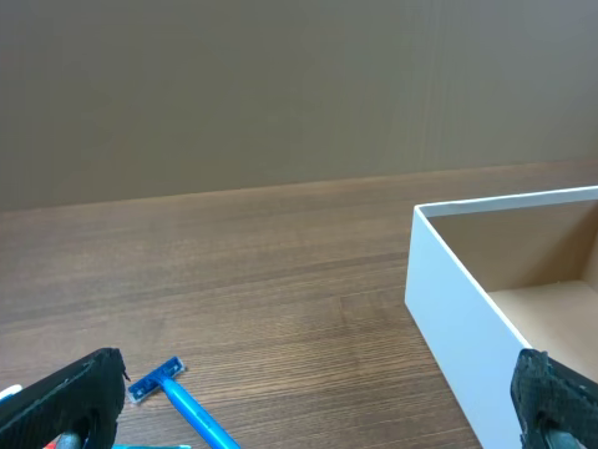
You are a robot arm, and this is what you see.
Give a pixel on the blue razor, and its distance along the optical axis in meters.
(183, 402), 0.28 m

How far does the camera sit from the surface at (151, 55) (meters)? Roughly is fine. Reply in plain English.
The surface at (151, 55) sits 0.53 m from the camera.

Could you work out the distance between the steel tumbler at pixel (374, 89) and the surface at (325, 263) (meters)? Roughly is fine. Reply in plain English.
This photo doesn't show any steel tumbler.

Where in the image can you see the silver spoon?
I can't spot any silver spoon.

